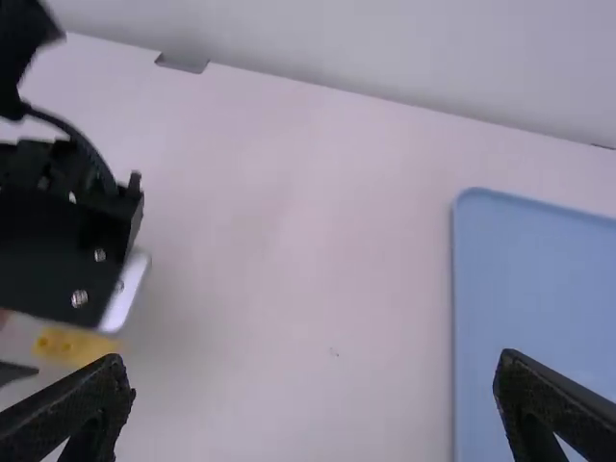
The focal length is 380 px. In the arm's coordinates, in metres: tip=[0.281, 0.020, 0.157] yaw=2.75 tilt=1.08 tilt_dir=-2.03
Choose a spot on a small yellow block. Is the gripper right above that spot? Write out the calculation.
Small yellow block: at (73, 346)
Where the gripper would land: (280, 457)
Offset right in the image: about -0.147 m
Offset up in the image: about 0.062 m
Image right, in the arm's axes = (cos(yaw), sin(yaw)) = (cos(2.75), sin(2.75)) = (-0.924, 0.382)
Image up, in the arm's axes = (-sin(yaw), cos(yaw)) = (-0.382, -0.924)
Move = offset right * image right + offset up * image up = -0.147 * (-0.924, 0.382) + 0.062 * (-0.382, -0.924) = (0.112, -0.113) m
Target = tip + move = (0.281, 0.020) + (0.112, -0.113) = (0.393, -0.093) m
Distance to move = sqrt(0.112^2 + (-0.113)^2) = 0.159 m
Lined up (within 0.02 m)? 0.159 >= 0.02, so no
